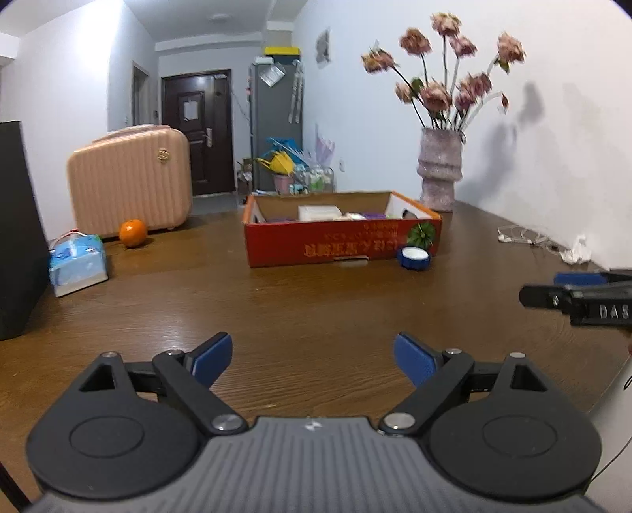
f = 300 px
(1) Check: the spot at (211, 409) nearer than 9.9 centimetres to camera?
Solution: Yes.
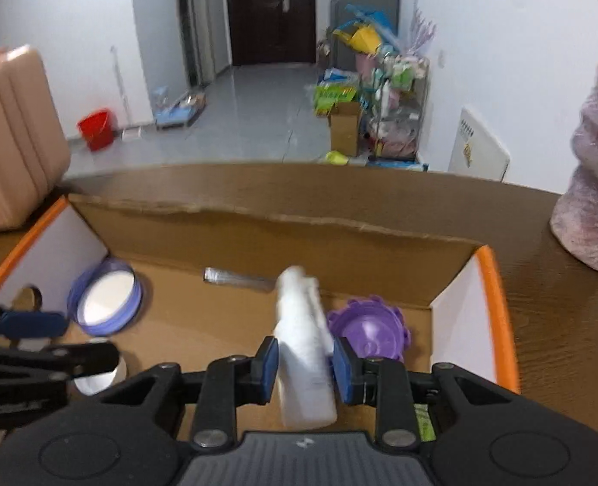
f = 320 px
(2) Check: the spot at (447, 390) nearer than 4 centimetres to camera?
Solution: No.
